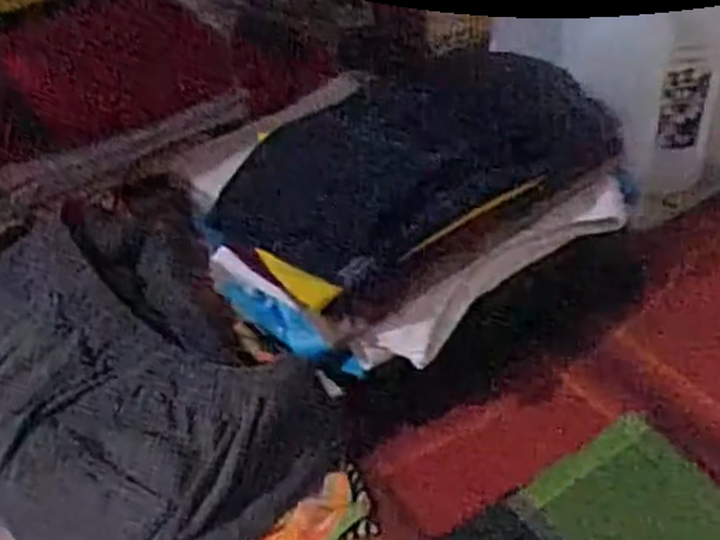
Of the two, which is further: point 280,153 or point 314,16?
point 314,16

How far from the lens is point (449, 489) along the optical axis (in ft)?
1.84

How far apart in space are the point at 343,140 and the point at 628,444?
11.22 inches

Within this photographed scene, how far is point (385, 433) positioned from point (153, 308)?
20.3 centimetres

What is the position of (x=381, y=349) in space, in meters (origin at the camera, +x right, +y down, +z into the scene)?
(0.013, 0.050, 0.546)

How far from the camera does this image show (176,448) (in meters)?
0.56

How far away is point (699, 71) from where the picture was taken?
28.71 inches

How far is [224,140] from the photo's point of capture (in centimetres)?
83.3

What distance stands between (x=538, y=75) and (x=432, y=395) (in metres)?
0.24

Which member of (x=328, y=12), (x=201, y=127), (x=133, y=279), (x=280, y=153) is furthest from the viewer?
(x=328, y=12)

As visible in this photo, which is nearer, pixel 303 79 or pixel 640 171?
pixel 640 171

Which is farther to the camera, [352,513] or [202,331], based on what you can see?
[202,331]

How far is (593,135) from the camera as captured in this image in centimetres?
62.0

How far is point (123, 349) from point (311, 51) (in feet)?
1.34

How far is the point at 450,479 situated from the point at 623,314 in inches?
8.23

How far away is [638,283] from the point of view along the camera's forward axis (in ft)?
2.25

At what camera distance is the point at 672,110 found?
73.3cm

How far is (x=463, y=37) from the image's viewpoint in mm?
756

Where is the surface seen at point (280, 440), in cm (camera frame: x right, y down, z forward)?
(-5.1, 11.0, 55.9)

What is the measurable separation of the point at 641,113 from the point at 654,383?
22.7cm

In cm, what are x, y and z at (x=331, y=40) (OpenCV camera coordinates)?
(-2.9, -23.8, 89.8)

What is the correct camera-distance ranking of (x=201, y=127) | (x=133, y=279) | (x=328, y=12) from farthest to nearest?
(x=328, y=12), (x=201, y=127), (x=133, y=279)

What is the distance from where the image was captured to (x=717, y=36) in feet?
2.44
